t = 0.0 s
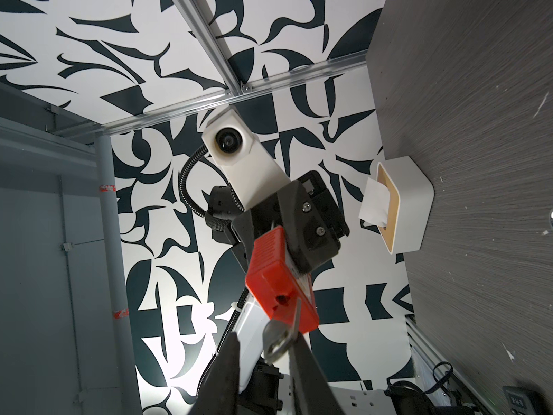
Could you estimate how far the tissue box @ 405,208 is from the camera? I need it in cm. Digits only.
45.6
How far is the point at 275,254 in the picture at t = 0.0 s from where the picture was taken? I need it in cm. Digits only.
11.0
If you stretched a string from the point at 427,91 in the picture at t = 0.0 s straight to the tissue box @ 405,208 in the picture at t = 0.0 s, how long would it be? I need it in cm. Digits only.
19.2
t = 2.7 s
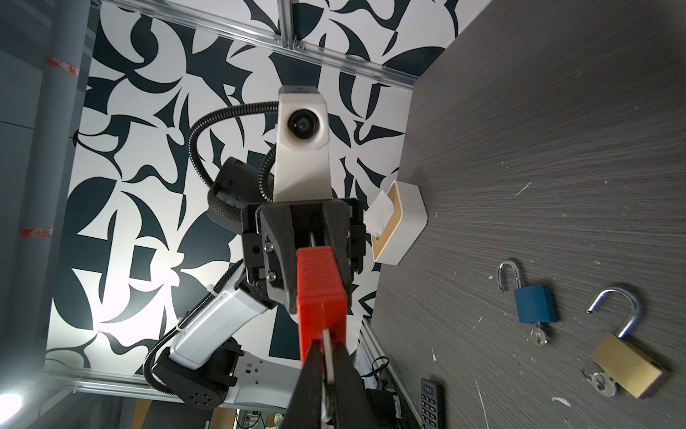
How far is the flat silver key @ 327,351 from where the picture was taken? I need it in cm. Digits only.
8.6
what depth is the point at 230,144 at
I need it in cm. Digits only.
73.6
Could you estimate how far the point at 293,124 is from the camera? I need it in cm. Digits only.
16.0
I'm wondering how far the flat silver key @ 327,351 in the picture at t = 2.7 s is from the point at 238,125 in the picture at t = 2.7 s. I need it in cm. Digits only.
77.0
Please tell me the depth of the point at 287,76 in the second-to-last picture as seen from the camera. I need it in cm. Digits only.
75.7
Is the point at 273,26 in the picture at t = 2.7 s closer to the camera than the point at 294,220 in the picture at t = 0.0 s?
no
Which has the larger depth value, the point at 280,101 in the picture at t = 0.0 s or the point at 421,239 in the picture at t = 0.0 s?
point at 280,101 in the picture at t = 0.0 s
